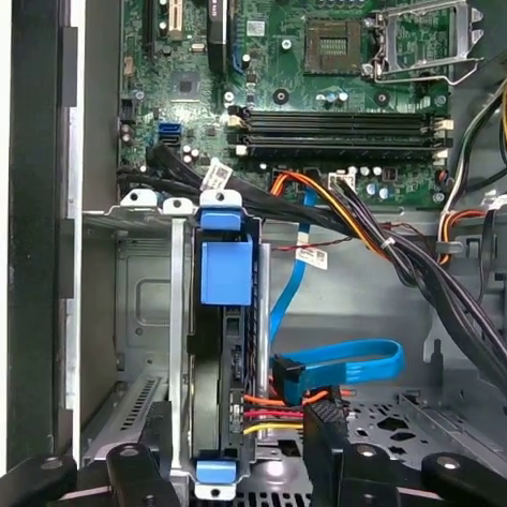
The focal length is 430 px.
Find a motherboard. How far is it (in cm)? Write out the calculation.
Position in the image: (255, 83)
Opposite edges: (121, 98), (447, 100)
Size in pixels = √((447 - 121)² + (100 - 98)²) = 326 px
Actual size ≈ 24.4 cm
Distance = focal length × actual size / size in pixels = 430 × 24.4 / 326 = 32.2 cm
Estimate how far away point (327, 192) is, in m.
0.27
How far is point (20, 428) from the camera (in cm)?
16.4
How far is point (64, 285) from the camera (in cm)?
16.9
